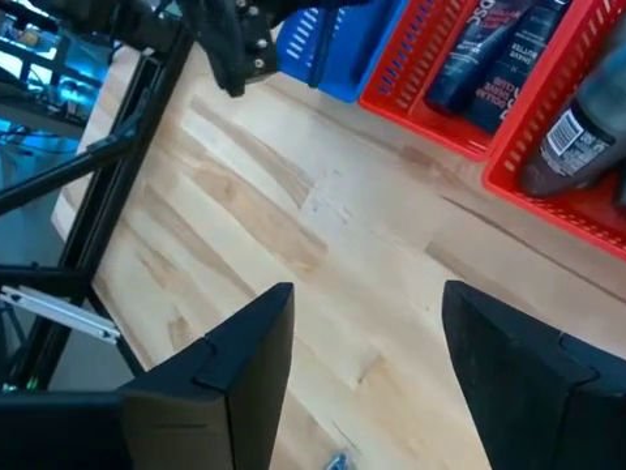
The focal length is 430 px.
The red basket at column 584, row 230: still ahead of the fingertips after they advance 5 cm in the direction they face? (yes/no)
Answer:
Yes
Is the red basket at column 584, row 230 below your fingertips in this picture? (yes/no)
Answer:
No.
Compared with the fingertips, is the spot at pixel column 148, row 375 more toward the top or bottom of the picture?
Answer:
The spot at pixel column 148, row 375 is nearer the bottom of the picture than the fingertips.
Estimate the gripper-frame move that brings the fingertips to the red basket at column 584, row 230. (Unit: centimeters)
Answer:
The gripper should go 12.1 cm to the right, 2.1 cm down and 11.6 cm forward.
